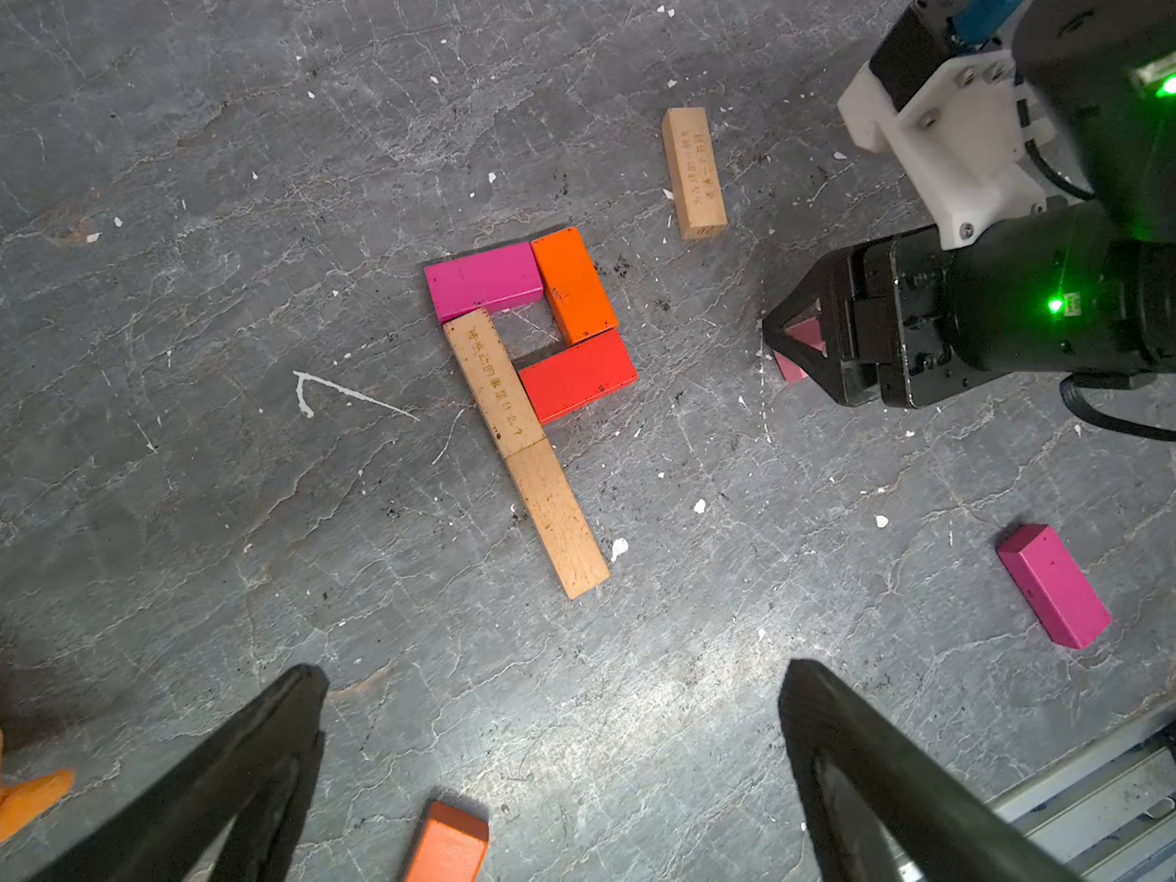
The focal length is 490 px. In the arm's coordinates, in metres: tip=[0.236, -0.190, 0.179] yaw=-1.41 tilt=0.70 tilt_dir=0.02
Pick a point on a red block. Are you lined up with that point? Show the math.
Red block: at (593, 369)
Spot straight below the gripper: (516, 601)
Error right in the image: about 0.039 m
Error up in the image: about 0.114 m
Image right, in the arm's axes = (cos(yaw), sin(yaw)) = (cos(-1.41), sin(-1.41)) = (0.160, -0.987)
Image up, in the arm's axes = (-sin(yaw), cos(yaw)) = (0.987, 0.160)
Move = error right * image right + error up * image up = 0.039 * (0.160, -0.987) + 0.114 * (0.987, 0.160) = (0.119, -0.020) m
Target = tip + move = (0.236, -0.190) + (0.119, -0.020) = (0.355, -0.210) m
Distance to move = sqrt(0.119^2 + (-0.020)^2) = 0.121 m
Lined up (within 0.02 m)? 0.121 >= 0.02, so no
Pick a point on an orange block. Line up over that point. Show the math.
Orange block: at (583, 314)
Spot straight below the gripper: (516, 601)
Error right in the image: about 0.033 m
Error up in the image: about 0.144 m
Image right, in the arm's axes = (cos(yaw), sin(yaw)) = (cos(-1.41), sin(-1.41)) = (0.160, -0.987)
Image up, in the arm's axes = (-sin(yaw), cos(yaw)) = (0.987, 0.160)
Move = error right * image right + error up * image up = 0.033 * (0.160, -0.987) + 0.144 * (0.987, 0.160) = (0.147, -0.010) m
Target = tip + move = (0.236, -0.190) + (0.147, -0.010) = (0.383, -0.200) m
Distance to move = sqrt(0.147^2 + (-0.010)^2) = 0.147 m
Lined up before moving (within 0.02 m)? 0.147 >= 0.02, so no
